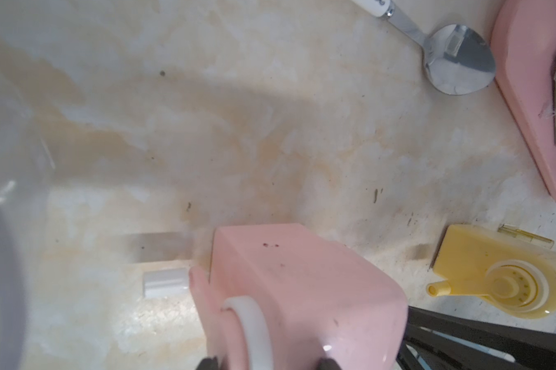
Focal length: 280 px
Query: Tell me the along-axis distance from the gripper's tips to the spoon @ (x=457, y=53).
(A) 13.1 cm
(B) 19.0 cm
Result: A
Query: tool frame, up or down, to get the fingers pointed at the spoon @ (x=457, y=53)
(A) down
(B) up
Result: B
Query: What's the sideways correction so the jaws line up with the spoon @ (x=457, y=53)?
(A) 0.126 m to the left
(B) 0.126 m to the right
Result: B
